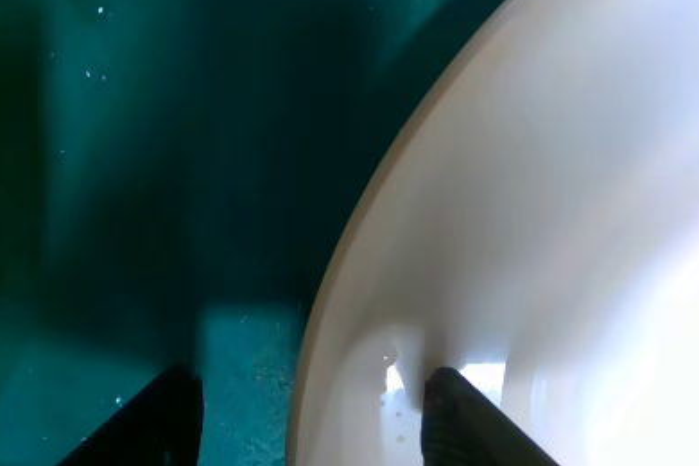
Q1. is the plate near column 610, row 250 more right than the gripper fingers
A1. yes

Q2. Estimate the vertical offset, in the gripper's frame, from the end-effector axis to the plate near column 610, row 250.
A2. up: 2.0 centimetres

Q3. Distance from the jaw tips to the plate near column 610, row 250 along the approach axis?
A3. 1.2 centimetres

